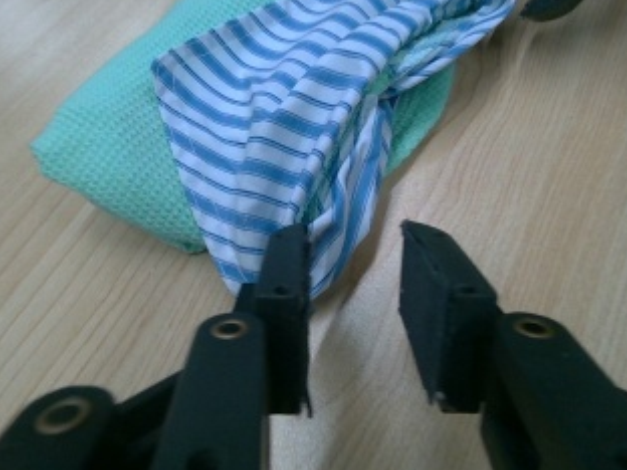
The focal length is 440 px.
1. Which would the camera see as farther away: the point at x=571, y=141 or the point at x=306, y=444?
point at x=571, y=141
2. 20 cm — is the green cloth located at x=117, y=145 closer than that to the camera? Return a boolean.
true
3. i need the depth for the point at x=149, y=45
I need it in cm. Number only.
16.8
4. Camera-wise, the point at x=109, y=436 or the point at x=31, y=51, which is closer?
point at x=109, y=436
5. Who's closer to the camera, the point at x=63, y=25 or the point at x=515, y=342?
point at x=515, y=342
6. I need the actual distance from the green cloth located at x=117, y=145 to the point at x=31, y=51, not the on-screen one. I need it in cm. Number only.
12.8
